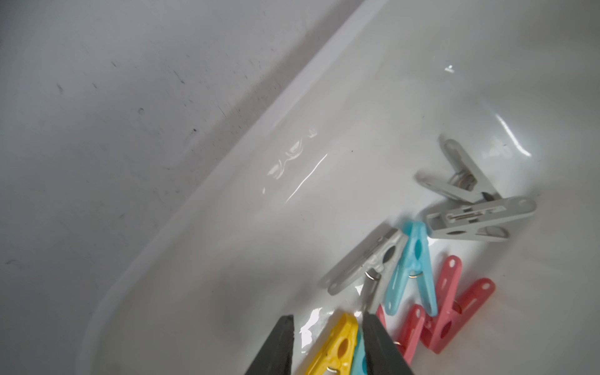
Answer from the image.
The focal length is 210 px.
[request] In a Cartesian frame with y pointing up over the image, would subtracting the y of the light blue clothespin @ <413, 267> from the y of the yellow clothespin @ <334, 356> give a positive or negative number?
[reply] negative
[request] Along the camera's left-right direction, which way would the yellow clothespin @ <334, 356> have to move to get closer to the red clothespin @ <457, 310>: right or left?
[reply] right
[request] Which has fewer pixel columns between it and the image's left edge: the yellow clothespin @ <334, 356> or the red clothespin @ <457, 310>?
[reply] the yellow clothespin
[request] If this photo were flipped upside down, would the light blue clothespin @ <413, 267> appear above the yellow clothespin @ <334, 356>?
[reply] no
[request] To hold on to the light blue clothespin @ <413, 267> with a single half-width crop, which side should I cut away, right or left?
[reply] left
